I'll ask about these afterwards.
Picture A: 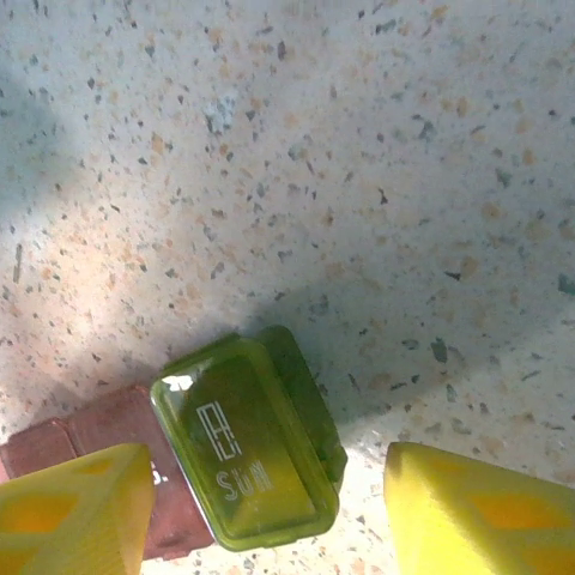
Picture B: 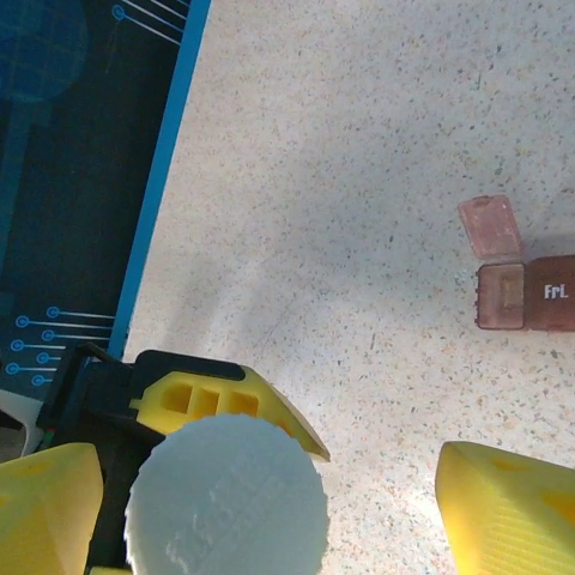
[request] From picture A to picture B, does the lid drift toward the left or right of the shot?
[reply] right
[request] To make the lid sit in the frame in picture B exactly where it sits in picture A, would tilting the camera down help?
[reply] no
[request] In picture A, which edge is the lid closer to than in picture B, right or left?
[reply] left
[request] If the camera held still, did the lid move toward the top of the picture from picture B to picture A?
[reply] no
